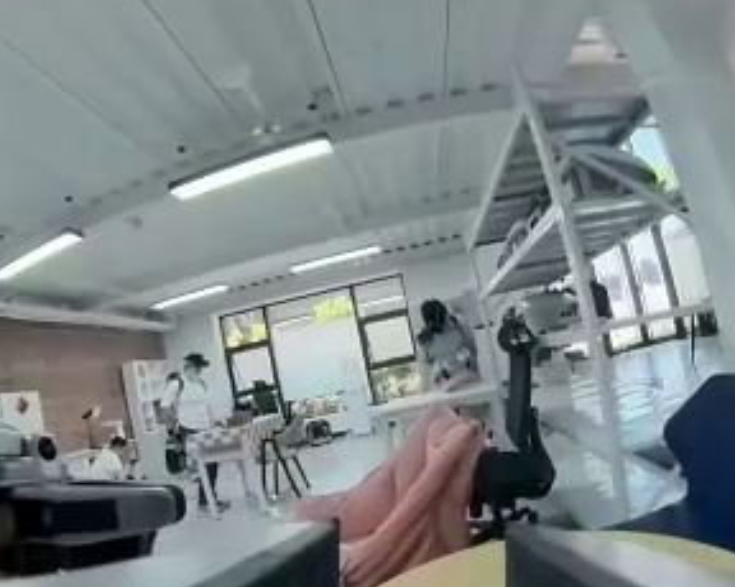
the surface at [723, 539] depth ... 55 cm
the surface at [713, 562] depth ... 27 cm
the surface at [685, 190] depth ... 100 cm
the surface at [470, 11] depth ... 196 cm
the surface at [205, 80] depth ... 225 cm
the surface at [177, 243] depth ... 442 cm
